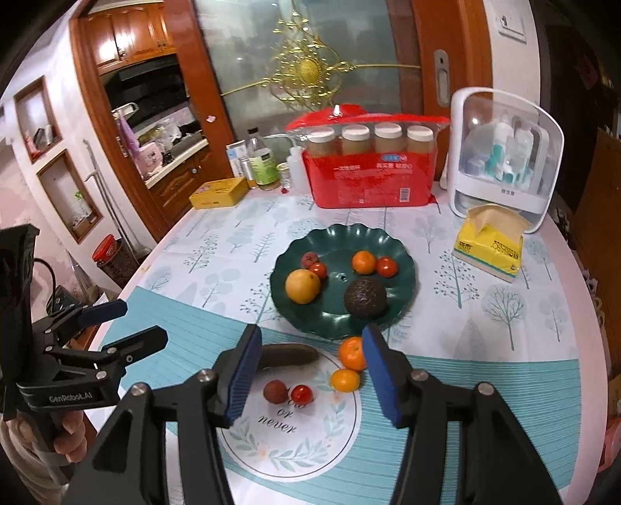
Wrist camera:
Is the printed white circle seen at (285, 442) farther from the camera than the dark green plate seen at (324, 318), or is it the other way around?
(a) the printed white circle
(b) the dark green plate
b
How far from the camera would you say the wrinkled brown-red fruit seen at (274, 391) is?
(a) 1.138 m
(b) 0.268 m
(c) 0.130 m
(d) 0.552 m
b
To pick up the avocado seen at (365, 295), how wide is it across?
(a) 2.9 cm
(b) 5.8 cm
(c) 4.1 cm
b
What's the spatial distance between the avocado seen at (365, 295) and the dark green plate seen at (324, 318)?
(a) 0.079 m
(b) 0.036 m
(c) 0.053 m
a
